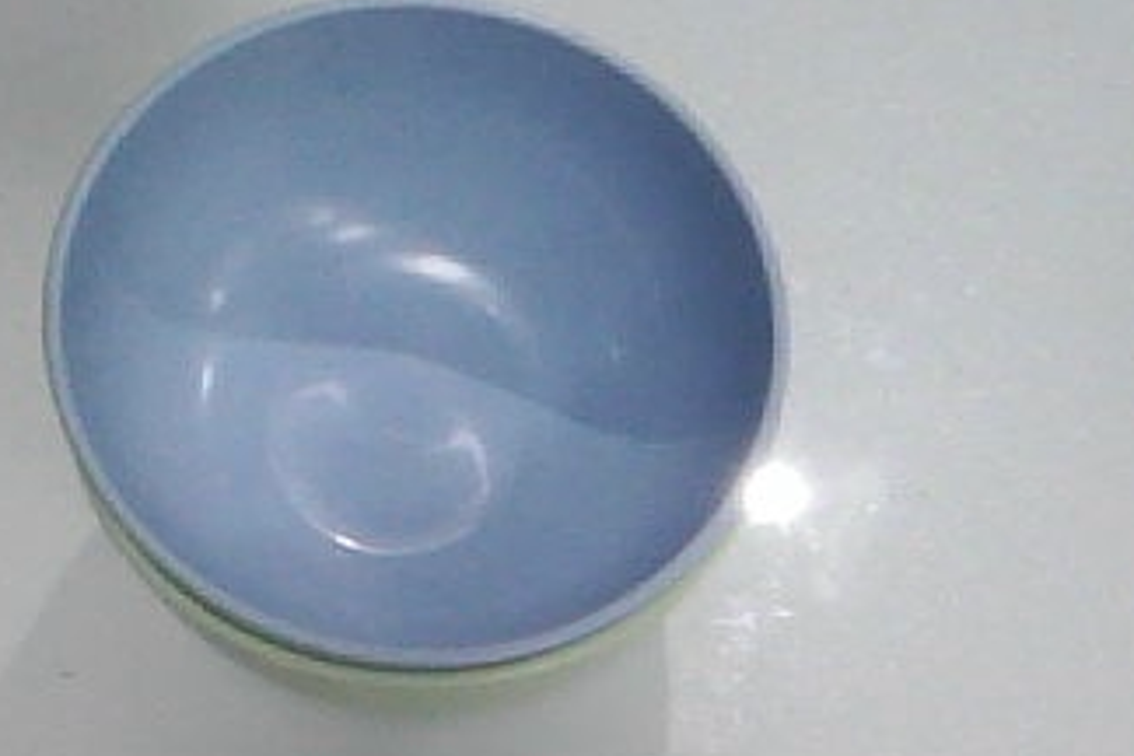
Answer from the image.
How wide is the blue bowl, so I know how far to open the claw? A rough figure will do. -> 14 cm
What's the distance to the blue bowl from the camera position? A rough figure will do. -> 38 cm
